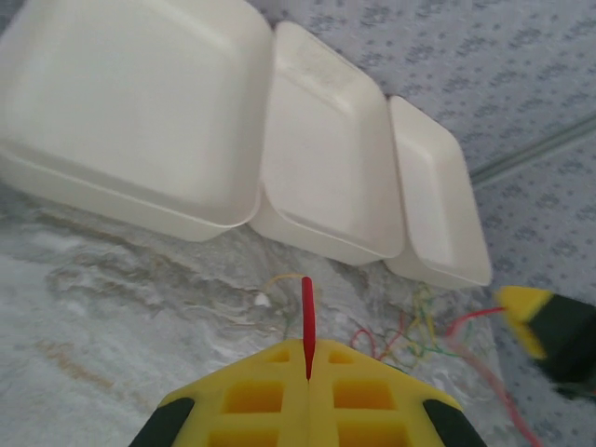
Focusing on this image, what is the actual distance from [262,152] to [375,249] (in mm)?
253

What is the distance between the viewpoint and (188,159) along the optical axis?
45.4cm

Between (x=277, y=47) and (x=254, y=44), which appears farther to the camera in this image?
(x=277, y=47)

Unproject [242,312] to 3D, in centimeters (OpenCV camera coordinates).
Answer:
(-7.1, 10.4, 43.1)

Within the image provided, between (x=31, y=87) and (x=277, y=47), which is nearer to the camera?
(x=31, y=87)

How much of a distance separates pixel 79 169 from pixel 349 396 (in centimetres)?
39.1

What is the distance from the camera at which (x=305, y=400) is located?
0.06 metres

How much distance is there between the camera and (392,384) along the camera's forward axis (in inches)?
2.71

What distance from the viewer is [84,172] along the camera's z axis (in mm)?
372

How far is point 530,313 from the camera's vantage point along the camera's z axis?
305 mm

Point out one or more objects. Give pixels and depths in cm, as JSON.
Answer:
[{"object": "knot", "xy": [419, 330], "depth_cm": 62.7}]

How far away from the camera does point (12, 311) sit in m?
0.30

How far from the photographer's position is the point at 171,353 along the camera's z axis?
0.36 metres

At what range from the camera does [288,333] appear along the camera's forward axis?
45.9cm

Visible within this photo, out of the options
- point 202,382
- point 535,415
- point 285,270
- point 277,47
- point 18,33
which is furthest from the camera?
point 535,415

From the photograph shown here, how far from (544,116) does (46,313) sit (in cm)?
94.1

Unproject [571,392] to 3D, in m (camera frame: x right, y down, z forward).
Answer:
(0.218, 0.136, 0.293)

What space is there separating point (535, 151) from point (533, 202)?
12.4 centimetres
